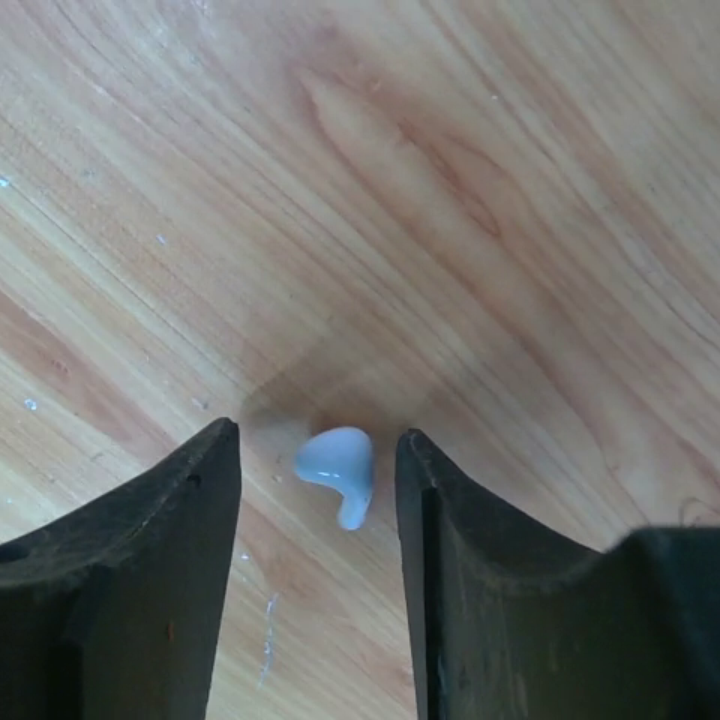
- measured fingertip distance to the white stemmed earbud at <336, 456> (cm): 0.8
